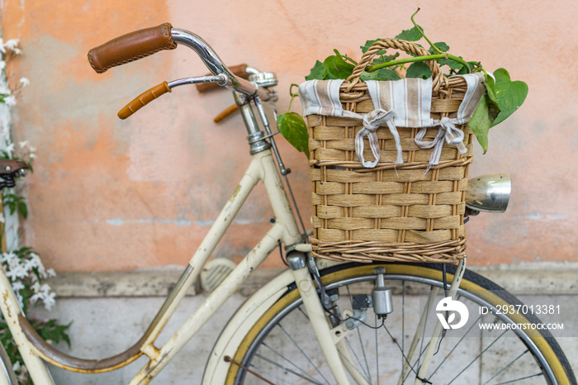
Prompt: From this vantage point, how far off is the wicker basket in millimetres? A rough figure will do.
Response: 920 millimeters

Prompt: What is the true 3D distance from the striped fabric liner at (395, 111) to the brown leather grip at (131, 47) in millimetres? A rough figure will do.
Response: 441 millimeters

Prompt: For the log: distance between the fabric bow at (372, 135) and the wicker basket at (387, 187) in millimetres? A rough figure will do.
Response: 95 millimeters

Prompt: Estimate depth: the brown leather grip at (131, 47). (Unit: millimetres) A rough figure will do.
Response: 899 millimeters

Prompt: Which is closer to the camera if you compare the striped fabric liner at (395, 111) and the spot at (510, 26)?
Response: The striped fabric liner at (395, 111)

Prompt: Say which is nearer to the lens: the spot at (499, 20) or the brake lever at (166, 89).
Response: The brake lever at (166, 89)

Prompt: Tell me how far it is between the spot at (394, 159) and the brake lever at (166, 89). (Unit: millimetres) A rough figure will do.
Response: 395 millimeters

